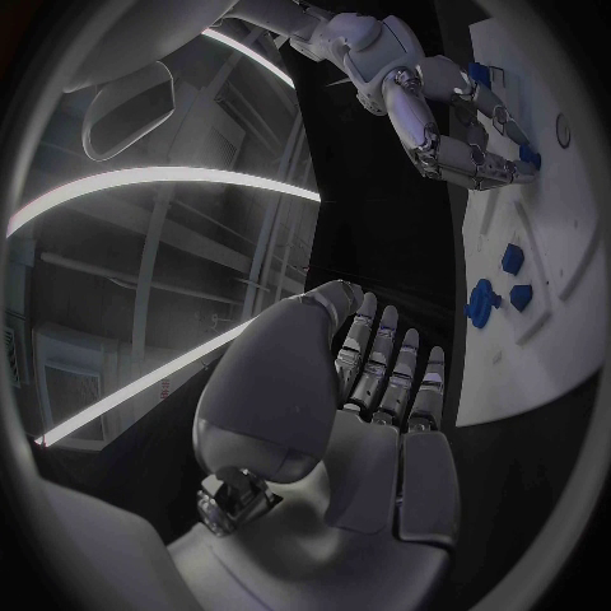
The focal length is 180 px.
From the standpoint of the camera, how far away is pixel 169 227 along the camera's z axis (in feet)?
4.88

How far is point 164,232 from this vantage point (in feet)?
4.74
